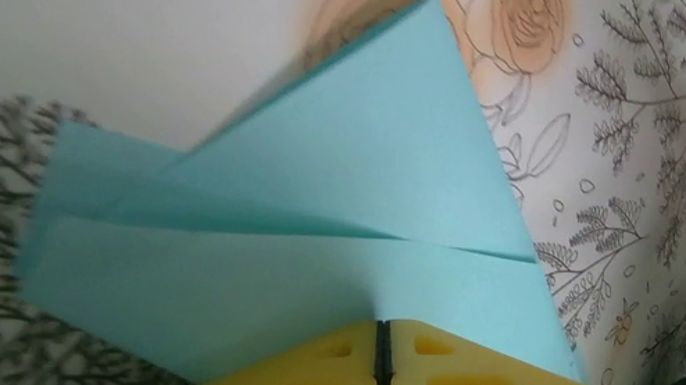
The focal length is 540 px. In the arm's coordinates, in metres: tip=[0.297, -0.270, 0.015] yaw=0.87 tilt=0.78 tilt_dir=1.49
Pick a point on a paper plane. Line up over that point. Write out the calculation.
Paper plane: pixel (339, 200)
Spot straight below the gripper: (371, 338)
Gap right in the picture ≈ -0.008 m
Gap up in the picture ≈ 0.026 m
Picture right, in the arm's axes = (cos(yaw), sin(yaw)) = (cos(0.87), sin(0.87)) = (0.645, 0.764)
Picture up, in the arm's axes = (-sin(yaw), cos(yaw)) = (-0.764, 0.645)
Move = gap right × picture right + gap up × picture up = -0.008 × (0.645, 0.764) + 0.026 × (-0.764, 0.645) = (-0.025, 0.011) m
New position = tip + move = (0.297, -0.270) + (-0.025, 0.011) = (0.272, -0.259) m
Length of the move = √((-0.025)² + 0.011²) = 0.027 m
Lined up before the move (within 0.02 m)? 0.027 ≥ 0.02, so no
